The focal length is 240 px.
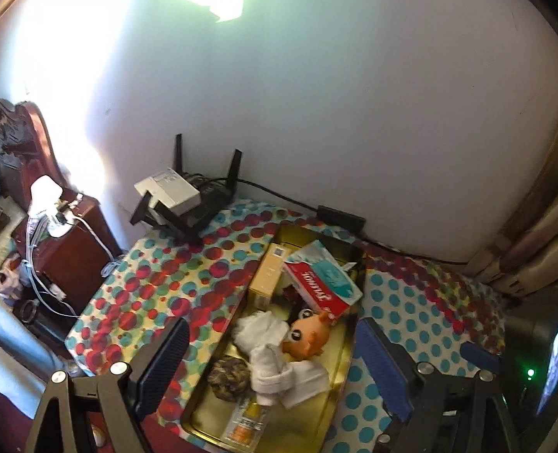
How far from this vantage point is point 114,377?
2.17 inches

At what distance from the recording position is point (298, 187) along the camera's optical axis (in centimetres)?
46.9

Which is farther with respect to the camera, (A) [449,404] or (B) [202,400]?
(B) [202,400]

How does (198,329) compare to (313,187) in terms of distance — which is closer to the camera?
(198,329)

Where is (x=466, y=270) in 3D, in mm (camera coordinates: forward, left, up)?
(404, -423, -86)

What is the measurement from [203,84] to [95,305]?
0.436 metres

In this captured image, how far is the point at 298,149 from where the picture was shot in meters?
0.415

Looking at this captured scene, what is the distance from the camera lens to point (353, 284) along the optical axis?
0.315 metres

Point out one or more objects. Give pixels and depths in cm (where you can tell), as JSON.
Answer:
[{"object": "wooden nightstand", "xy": [74, 248], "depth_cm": 67.2}, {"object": "yellow box", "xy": [268, 275], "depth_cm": 31.1}, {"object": "camouflage sock ball", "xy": [229, 379], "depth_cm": 20.6}, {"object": "orange toy", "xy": [307, 335], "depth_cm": 24.1}, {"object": "green light", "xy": [531, 373]}, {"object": "small bottle", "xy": [245, 422], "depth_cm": 19.7}]

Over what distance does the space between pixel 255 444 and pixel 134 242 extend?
91.4 cm

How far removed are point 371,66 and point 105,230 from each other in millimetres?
1075

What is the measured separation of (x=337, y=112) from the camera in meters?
0.347

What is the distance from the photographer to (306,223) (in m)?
0.468

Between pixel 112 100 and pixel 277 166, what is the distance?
0.482 m

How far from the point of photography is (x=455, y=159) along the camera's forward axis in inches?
12.24

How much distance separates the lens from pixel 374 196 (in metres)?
0.421

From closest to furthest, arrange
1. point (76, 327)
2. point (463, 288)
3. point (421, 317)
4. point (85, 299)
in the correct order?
point (76, 327) < point (421, 317) < point (463, 288) < point (85, 299)

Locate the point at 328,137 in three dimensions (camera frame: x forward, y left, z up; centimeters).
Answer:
(38.1, -8.5, 15.3)
